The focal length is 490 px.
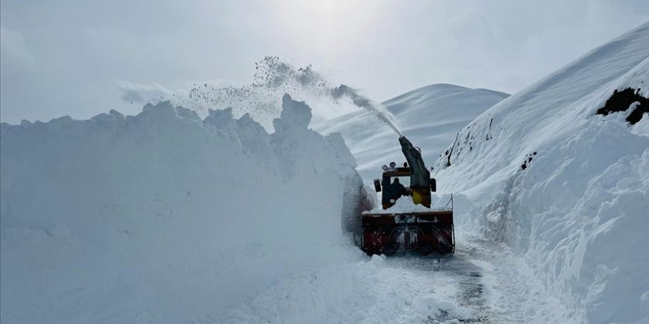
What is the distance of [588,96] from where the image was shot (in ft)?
94.7

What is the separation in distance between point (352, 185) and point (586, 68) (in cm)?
3105

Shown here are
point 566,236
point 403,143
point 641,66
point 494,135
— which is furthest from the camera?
point 494,135

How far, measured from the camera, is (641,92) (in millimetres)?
17094

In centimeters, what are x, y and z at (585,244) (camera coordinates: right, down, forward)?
(378, 120, 702)

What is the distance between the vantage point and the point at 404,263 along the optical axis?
37.8 feet

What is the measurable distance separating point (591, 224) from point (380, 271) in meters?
4.13

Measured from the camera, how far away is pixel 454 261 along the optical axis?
11828 millimetres

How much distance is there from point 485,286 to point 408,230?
374cm

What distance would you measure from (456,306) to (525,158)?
51.4 feet

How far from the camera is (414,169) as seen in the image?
14766 mm

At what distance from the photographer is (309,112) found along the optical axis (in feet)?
38.1

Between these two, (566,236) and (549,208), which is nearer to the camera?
(566,236)

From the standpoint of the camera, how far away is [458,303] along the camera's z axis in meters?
7.96

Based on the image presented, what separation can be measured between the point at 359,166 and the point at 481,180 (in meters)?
43.0

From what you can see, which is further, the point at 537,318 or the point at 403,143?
the point at 403,143

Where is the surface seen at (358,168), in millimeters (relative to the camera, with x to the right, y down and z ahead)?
(4899, 895, 69312)

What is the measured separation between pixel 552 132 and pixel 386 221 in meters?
16.0

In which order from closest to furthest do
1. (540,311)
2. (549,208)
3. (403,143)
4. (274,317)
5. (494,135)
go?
(274,317)
(540,311)
(549,208)
(403,143)
(494,135)

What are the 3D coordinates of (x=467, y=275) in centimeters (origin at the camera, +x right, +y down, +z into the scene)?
(296, 236, 1006)

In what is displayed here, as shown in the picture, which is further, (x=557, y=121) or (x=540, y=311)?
(x=557, y=121)

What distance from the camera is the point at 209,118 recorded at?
921 centimetres

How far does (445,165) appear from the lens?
40.0m
